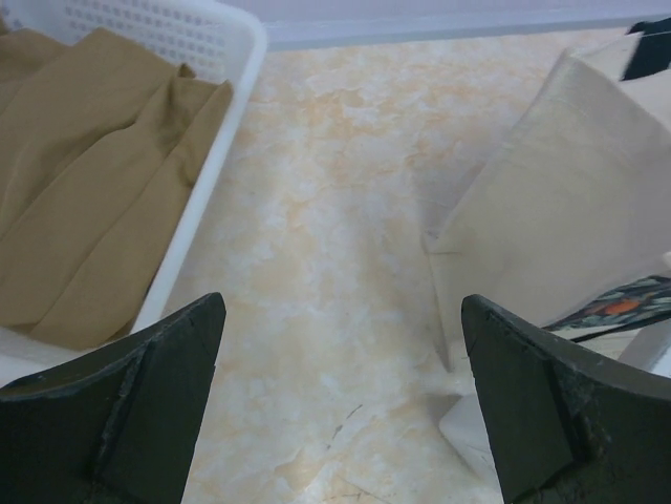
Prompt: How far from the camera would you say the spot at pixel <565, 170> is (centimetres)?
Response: Looks like 24.4 cm.

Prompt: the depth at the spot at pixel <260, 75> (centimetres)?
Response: 48.3 cm or so.

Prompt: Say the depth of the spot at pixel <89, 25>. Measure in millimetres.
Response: Approximately 407 mm.

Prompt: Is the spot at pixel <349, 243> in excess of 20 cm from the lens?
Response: yes

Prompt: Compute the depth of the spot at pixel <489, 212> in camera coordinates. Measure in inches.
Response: Roughly 12.4 in from the viewpoint.

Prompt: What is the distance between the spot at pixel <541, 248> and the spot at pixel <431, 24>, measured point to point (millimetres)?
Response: Estimated: 406 mm.

